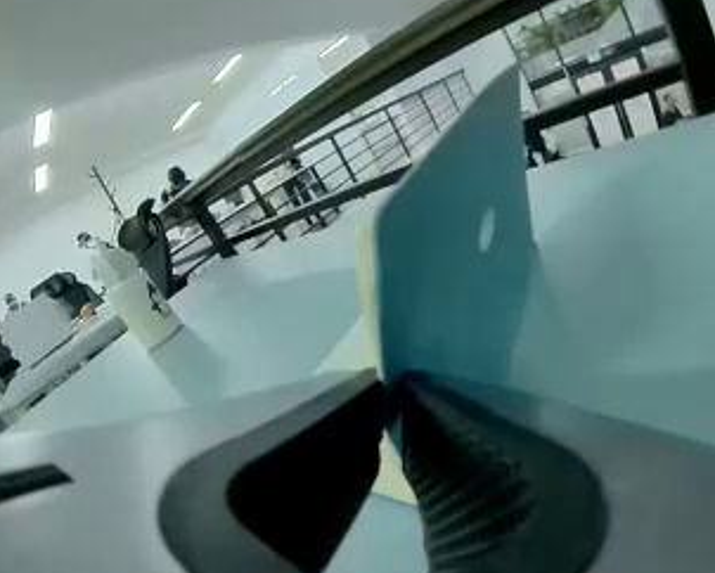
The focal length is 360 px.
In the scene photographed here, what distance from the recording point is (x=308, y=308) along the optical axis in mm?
432

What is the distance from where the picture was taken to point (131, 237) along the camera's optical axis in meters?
1.300

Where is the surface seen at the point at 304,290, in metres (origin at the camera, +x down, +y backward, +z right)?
(0.006, -0.494, -0.072)

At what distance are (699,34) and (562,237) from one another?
1.281 ft

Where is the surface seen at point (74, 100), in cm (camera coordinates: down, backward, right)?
(-116.7, -197.9, -205.2)

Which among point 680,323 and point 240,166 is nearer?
point 680,323

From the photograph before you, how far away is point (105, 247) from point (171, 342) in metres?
0.197

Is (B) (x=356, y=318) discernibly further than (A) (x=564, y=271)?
Yes

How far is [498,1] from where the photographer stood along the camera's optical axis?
36.4cm

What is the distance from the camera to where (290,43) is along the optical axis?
3.112 metres

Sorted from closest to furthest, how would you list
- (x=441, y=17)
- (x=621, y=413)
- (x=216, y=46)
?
(x=621, y=413) → (x=441, y=17) → (x=216, y=46)

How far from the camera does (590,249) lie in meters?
0.227

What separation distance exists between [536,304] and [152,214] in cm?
135.9

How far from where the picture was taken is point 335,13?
3.367 metres

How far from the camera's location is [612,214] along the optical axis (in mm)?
243

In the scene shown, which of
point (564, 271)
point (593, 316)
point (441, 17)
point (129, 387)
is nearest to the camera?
point (593, 316)

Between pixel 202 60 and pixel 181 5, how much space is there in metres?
0.512

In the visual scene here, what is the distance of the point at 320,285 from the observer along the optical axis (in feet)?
1.567

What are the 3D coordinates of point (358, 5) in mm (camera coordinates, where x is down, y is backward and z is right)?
(-3430, -3550, -62)

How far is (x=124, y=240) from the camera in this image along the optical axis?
1.340m

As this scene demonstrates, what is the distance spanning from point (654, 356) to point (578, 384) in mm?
39

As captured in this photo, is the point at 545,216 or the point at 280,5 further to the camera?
the point at 280,5

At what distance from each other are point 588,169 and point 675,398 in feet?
0.983
